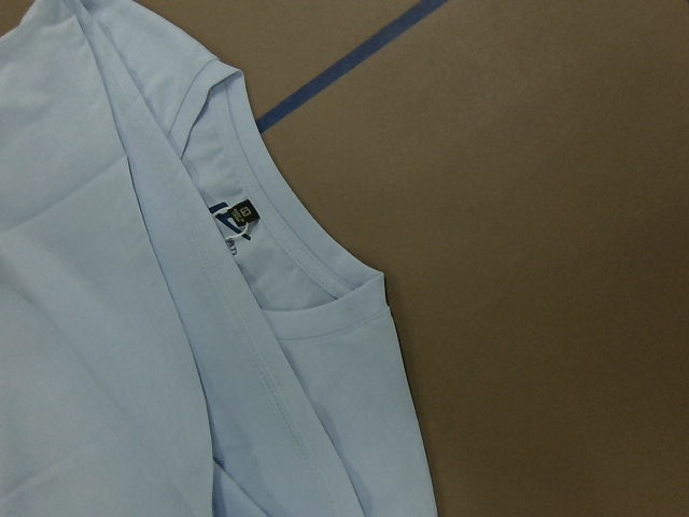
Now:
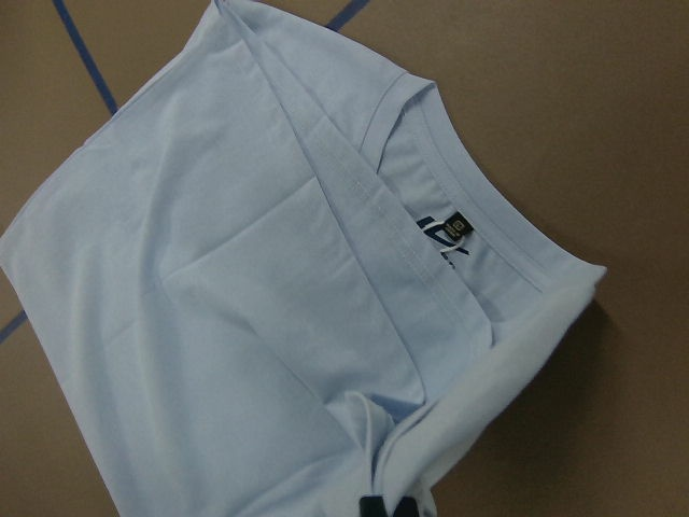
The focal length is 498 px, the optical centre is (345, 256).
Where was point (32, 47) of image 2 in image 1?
out of view
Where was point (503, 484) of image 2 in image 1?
out of view
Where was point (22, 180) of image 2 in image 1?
out of view
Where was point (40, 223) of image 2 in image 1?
out of view
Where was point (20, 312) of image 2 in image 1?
out of view
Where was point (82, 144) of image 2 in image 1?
out of view
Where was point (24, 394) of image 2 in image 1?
out of view
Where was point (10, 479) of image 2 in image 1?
out of view
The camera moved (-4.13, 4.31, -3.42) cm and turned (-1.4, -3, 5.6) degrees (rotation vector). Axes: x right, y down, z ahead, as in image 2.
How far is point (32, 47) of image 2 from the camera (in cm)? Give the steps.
In image 1: out of view, so can't triangulate
Estimated depth ≈ 46.6 cm
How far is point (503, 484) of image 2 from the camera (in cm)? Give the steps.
In image 1: out of view, so can't triangulate
Estimated depth ≈ 28.6 cm
